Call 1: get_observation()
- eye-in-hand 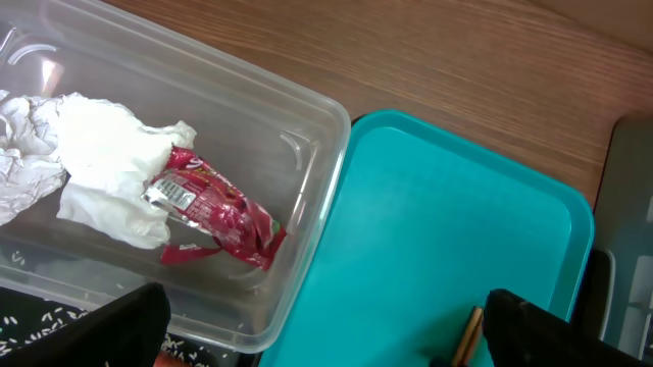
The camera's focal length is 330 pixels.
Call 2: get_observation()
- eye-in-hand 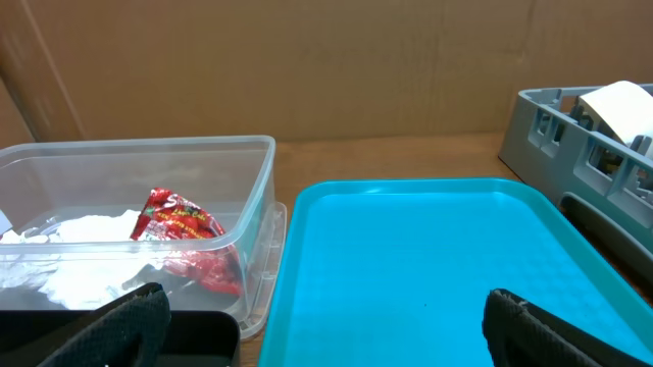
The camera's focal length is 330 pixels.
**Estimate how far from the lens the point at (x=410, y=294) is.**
The depth is 29.8 cm.

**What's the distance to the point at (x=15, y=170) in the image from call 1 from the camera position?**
It's roughly 25.5 cm from the lens.

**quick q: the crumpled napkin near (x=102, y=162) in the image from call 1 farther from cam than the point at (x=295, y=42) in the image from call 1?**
No

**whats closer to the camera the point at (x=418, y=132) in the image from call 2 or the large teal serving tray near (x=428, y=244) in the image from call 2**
Should be the large teal serving tray near (x=428, y=244) in the image from call 2.

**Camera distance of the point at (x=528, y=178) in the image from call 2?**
44.7 cm from the camera.

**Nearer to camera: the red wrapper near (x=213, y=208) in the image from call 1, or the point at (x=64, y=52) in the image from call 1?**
The red wrapper near (x=213, y=208) in the image from call 1, it seems.

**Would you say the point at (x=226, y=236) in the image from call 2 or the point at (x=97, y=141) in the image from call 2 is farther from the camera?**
The point at (x=97, y=141) in the image from call 2 is deeper.

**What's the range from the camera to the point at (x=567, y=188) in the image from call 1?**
Close to 36.8 cm.

